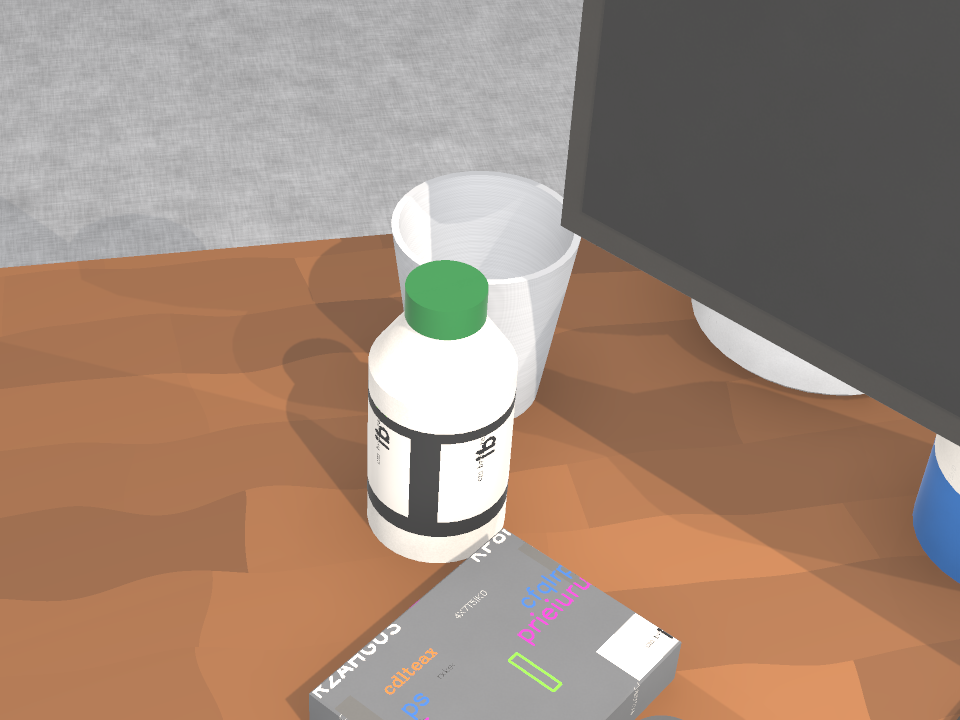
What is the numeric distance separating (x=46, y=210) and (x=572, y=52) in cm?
79.8

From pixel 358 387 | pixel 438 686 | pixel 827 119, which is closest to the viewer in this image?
pixel 827 119

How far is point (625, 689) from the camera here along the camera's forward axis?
58.2 centimetres

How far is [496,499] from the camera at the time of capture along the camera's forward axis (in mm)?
646

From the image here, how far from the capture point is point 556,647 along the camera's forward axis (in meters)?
0.595

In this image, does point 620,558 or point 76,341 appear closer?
point 620,558

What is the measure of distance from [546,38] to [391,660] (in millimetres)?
1939

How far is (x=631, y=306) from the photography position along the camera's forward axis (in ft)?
2.558

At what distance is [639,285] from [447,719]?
0.942ft

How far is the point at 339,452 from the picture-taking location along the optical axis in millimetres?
696

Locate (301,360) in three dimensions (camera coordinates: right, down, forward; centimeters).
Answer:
(-7.9, 0.0, 73.9)

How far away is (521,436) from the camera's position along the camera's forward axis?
27.93 inches

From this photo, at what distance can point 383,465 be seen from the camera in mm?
631

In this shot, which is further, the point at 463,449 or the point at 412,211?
the point at 412,211

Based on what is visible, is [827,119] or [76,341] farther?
[76,341]

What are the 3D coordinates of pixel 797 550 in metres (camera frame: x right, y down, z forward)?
(0.127, 0.076, 0.667)

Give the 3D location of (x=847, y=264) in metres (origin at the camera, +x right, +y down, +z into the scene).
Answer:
(0.114, -0.030, 0.519)

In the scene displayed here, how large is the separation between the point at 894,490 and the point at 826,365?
0.170 meters

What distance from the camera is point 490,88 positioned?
91.43 inches

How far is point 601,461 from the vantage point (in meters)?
0.700

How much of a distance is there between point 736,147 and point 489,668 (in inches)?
7.91

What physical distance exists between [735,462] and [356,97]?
1657 millimetres

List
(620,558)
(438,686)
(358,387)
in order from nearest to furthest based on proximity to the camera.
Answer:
(438,686), (620,558), (358,387)
